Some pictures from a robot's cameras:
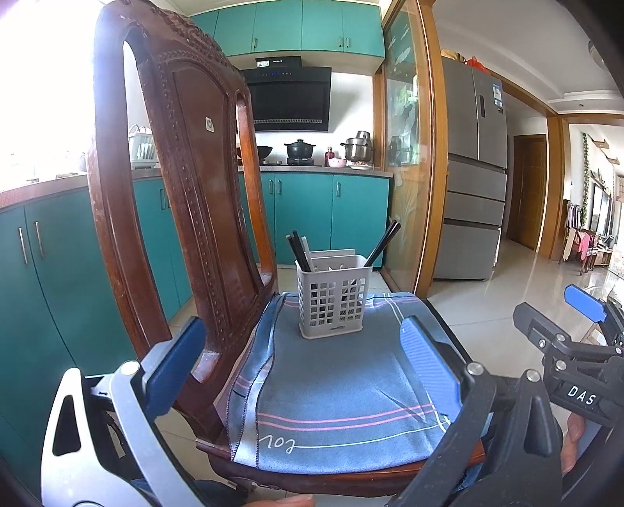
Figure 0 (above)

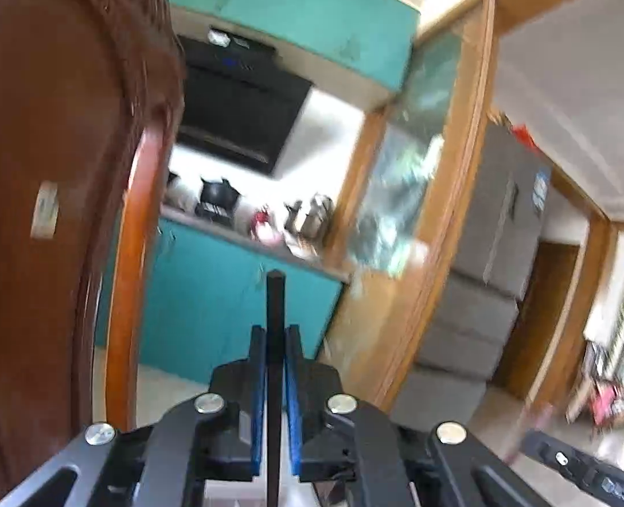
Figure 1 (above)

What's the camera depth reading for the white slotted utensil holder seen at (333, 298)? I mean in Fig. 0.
The camera is 452mm from the white slotted utensil holder seen at (333, 298).

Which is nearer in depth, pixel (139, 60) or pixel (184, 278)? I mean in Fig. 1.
Pixel (139, 60) is the nearer one.

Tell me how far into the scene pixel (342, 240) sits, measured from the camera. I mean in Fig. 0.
Estimated at 1766mm.

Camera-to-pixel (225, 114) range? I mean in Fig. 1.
Roughly 1724mm from the viewpoint.

